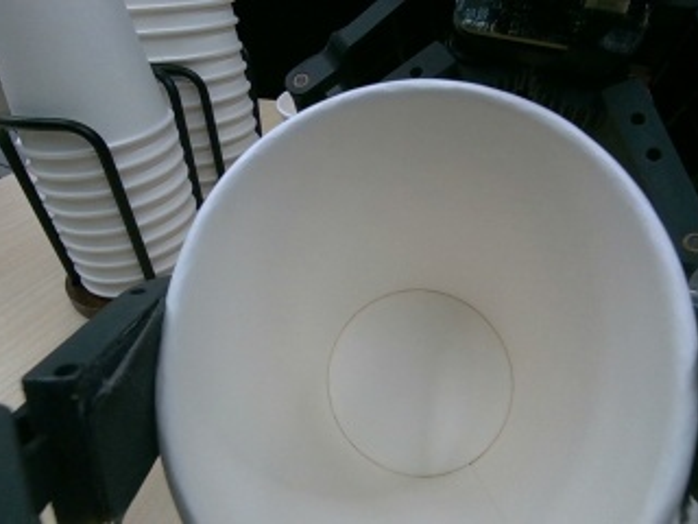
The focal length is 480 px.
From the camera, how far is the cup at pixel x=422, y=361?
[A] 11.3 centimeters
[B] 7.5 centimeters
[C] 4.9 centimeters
A
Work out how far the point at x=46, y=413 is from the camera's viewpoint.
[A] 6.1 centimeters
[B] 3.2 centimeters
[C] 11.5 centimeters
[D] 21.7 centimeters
A
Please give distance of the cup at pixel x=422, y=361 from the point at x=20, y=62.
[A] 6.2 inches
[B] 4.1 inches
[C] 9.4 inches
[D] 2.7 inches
C
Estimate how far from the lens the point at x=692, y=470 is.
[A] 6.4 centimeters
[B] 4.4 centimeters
A
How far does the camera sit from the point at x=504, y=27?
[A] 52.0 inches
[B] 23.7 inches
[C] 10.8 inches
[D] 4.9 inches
D
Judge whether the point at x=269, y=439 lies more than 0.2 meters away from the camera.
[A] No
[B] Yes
A
